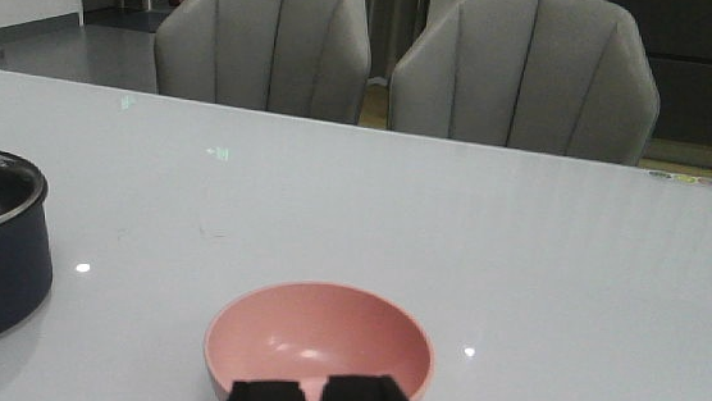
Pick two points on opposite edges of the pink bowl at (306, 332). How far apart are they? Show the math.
Real size ≈ 13.2 cm
Opposite edges: (209, 367), (421, 329)
Apparent size = √((421 − 209)² + (367 − 329)²) = 215 px
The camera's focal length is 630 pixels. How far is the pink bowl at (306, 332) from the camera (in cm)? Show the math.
Depth = focal length × real size ÷ apparent size = 630 × 13.2 ÷ 215 = 38.7 cm
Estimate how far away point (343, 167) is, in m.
0.778
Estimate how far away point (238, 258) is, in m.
0.569
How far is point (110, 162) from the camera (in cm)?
74.7
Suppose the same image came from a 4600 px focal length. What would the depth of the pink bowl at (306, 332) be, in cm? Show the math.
Depth = focal length × real size ÷ apparent size = 4600 × 13.2 ÷ 215 = 282.4 cm
